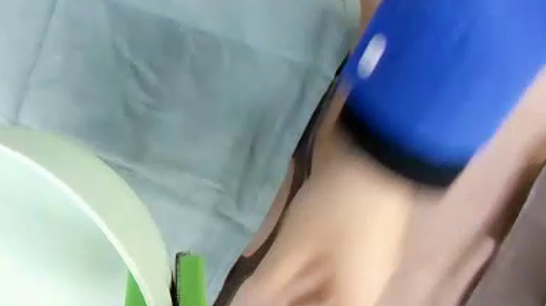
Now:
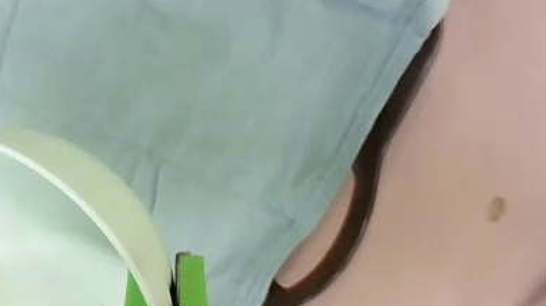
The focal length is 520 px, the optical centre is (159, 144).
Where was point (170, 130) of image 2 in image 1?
[150, 155]
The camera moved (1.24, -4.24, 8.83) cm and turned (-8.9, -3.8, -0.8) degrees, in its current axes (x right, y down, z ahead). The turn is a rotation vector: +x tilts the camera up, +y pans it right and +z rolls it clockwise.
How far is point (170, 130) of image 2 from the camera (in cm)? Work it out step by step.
Match in image 1: (150, 155)
Lens distortion: small
Corrected for the turn = (150, 155) rotated by (8.9, 3.8, 0.8) degrees = (185, 74)
Disparity in y = 74 - 130 = -56 px
Pixels from centre = 74 - 144 = -70 px
Depth = (focal length × move down - pixels from centre × move ahead) / disparity = (520 × (-4.24) - (-70) × 8.83) / (-56) = (-2204.8 - (-618.1)) / (-56) = -1586.7 / (-56) = 28.3 cm
